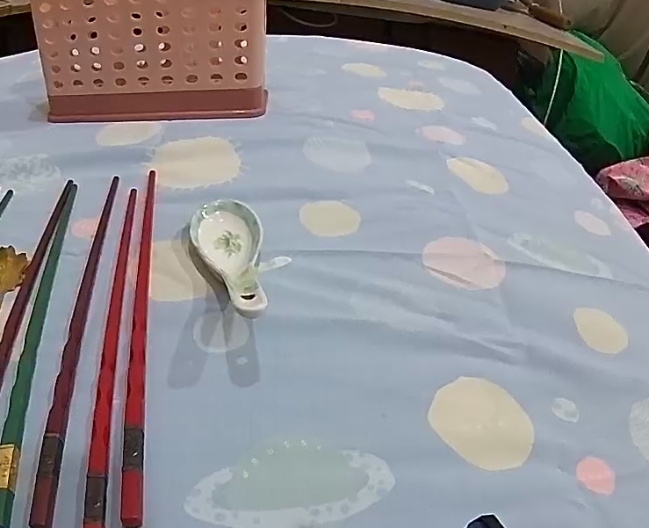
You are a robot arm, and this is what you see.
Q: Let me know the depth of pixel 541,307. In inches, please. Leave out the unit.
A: 11.1
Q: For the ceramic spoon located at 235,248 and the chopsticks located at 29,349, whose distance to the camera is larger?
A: ceramic spoon
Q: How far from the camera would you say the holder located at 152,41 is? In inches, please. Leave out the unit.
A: 15.0
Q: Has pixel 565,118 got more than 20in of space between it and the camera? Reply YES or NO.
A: YES.
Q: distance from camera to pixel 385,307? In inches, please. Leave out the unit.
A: 10.4
